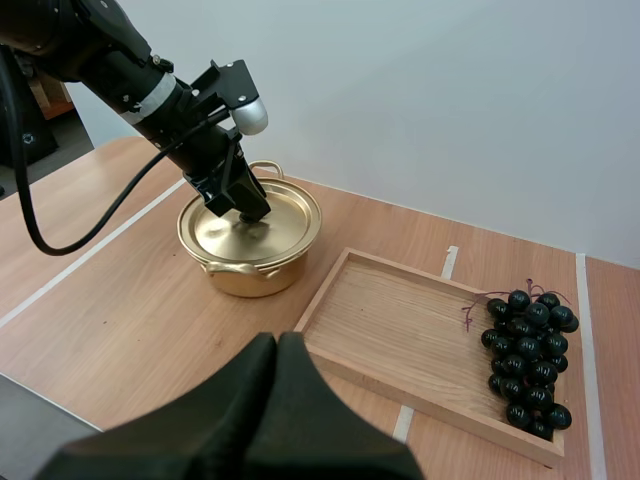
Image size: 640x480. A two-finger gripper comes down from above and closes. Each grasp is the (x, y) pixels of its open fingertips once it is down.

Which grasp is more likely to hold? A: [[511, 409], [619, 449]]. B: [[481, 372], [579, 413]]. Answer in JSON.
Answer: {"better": "B", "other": "finger_hits_object"}

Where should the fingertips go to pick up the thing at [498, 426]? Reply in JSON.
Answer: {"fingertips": [[481, 354], [567, 385]]}

